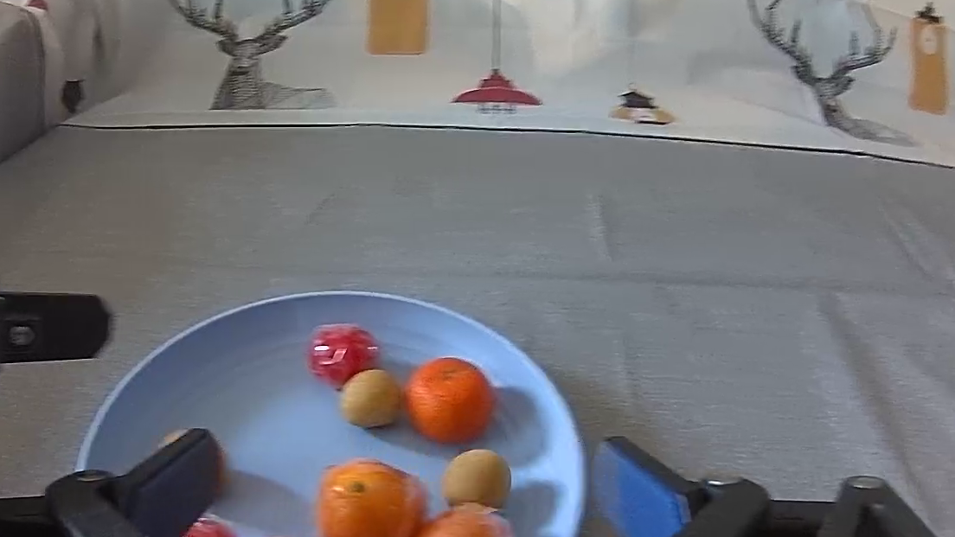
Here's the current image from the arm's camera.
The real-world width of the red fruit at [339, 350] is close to 3.0 cm.
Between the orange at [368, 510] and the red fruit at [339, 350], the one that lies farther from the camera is the red fruit.
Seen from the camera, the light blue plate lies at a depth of 29.9 cm.
